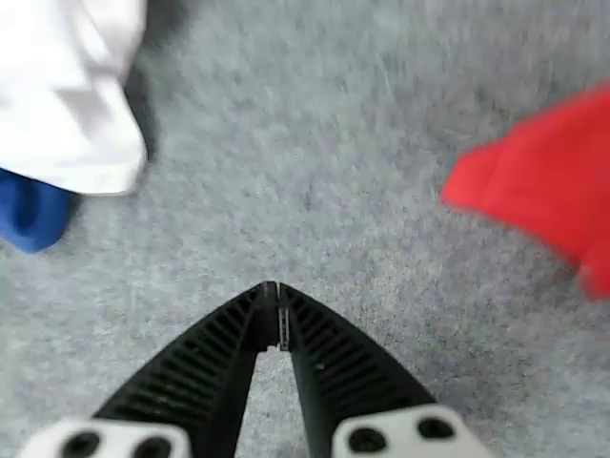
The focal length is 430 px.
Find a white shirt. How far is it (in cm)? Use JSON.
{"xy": [57, 95], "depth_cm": 17.7}
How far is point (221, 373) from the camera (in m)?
0.09
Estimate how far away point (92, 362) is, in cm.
24.8
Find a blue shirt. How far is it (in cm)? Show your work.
Position in the image: (33, 215)
Endpoints: (17, 247), (39, 181)
Size in pixels = √((39 − 17)² + (247 − 181)²) = 70 px
Physical size ≈ 3.3 cm
Distance from the camera = focal length × physical size / size in pixels = 430 × 3.3 / 70 = 20.3 cm
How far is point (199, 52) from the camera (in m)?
0.20
